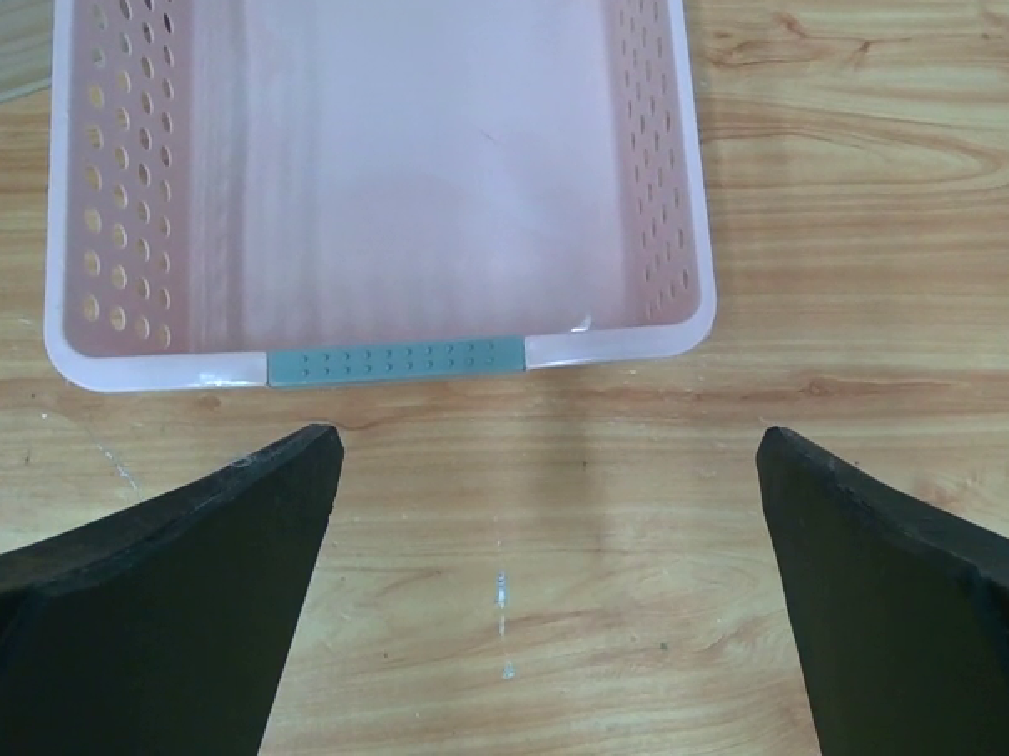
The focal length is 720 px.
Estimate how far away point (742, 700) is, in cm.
29.8
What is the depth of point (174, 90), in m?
0.30
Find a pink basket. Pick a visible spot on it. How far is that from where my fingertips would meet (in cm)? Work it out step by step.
Where the fingertips would meet: at (547, 446), depth ≈ 14.9 cm
Pink basket: at (378, 196), depth ≈ 31.6 cm
Forward = object depth - fingertip depth = 31.6 - 14.9 = 16.7 cm
Right of the fingertips ≈ -8.1 cm
Down from the fingertips ≈ -8.8 cm
Distance = √(forward² + right² + down²) = √(16.7² + (-8.1)² + (-8.8)²) = 20.5 cm
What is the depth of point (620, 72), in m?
0.33
